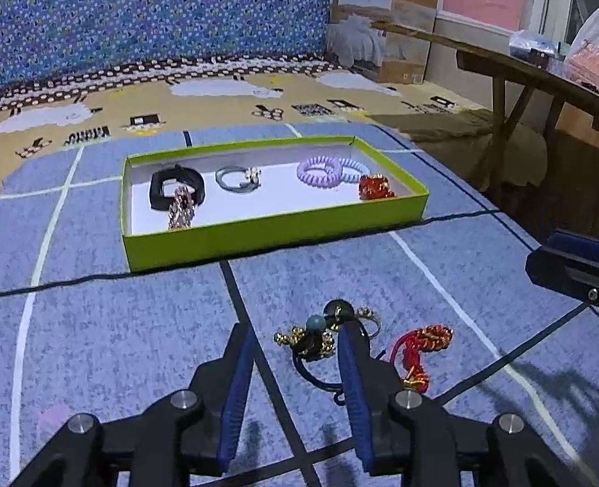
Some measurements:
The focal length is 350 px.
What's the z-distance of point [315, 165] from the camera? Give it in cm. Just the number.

40.7

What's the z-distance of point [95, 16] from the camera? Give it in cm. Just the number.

96.0

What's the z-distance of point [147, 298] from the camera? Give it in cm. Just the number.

22.3

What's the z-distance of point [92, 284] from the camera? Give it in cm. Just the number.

22.4

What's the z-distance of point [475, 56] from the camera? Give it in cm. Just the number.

51.9

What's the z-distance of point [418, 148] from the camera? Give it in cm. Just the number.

50.8

